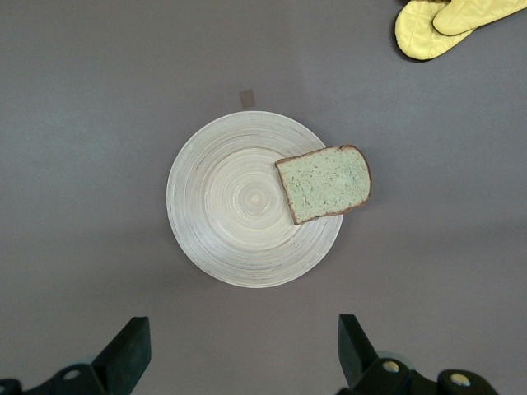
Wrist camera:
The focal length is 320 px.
Question: Before the grasp: does the bread near (326, 181) fit within a 64 millimetres grip aperture?
Answer: No.

Question: Depth reading at the bread near (326, 181) in millimeters? No need to be exact. Just the number.
Answer: 517

Question: What's the depth of the plate in this frame in millimeters? No need to be exact. Just the number.
Answer: 573

